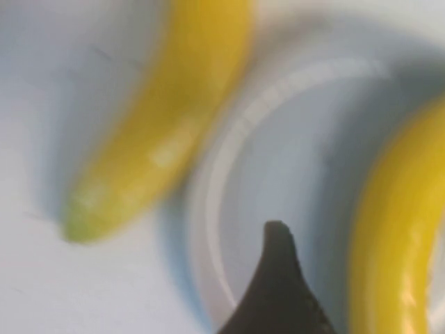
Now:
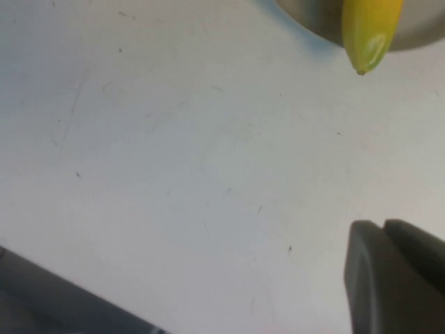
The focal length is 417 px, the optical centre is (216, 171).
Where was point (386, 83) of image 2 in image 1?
out of view
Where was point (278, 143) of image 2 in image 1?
out of view
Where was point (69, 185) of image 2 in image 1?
out of view
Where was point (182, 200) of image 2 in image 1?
out of view
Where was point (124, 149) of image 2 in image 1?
out of view
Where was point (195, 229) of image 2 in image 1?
out of view
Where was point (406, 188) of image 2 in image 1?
out of view
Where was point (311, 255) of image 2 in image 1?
out of view
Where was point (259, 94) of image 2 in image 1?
out of view
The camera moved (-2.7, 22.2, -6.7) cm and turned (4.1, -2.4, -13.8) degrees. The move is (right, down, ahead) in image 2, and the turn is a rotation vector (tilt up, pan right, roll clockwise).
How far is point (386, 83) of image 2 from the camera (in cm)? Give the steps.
Same point in image 1: out of view, so can't triangulate
Depth ~ 30.7 cm
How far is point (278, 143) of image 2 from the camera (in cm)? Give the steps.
Same point in image 1: out of view, so can't triangulate
Depth ~ 30.6 cm
